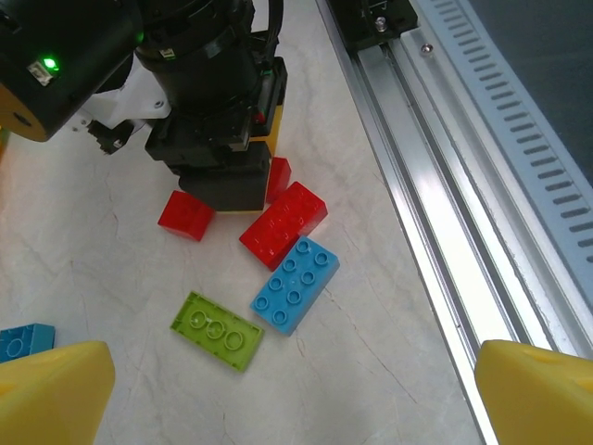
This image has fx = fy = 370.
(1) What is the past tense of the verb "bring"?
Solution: The past tense of "bring" is "brought".
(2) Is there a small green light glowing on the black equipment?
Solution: Yes, a small green light is glowing on it.
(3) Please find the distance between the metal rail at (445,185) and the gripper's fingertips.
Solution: The gap is 8.9 inches.
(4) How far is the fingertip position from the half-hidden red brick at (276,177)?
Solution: Looks like 7.9 inches.
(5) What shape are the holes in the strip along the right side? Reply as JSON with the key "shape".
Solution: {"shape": "elongated slots"}
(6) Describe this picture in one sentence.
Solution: A black robotic gripper reaches over colourful toy bricks on a pale marbled surface beside a metal rail.
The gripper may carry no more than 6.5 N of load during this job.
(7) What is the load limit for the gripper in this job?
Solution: 6.5 N
